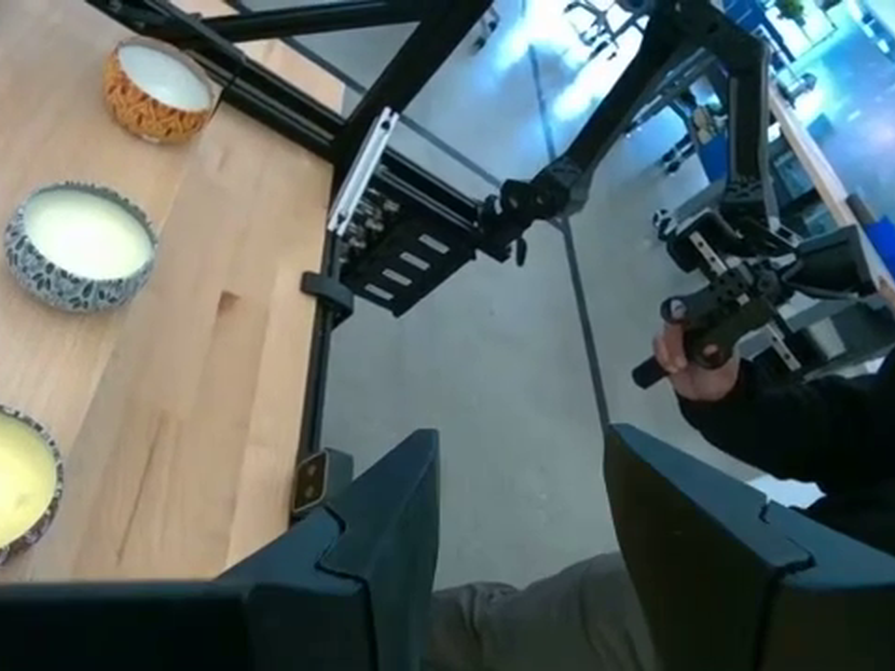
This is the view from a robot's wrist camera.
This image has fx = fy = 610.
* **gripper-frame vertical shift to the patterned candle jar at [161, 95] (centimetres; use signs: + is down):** -7.1
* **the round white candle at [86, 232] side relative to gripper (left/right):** left
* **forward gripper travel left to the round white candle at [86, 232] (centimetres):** 19.4
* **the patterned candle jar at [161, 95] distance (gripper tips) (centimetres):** 36.1
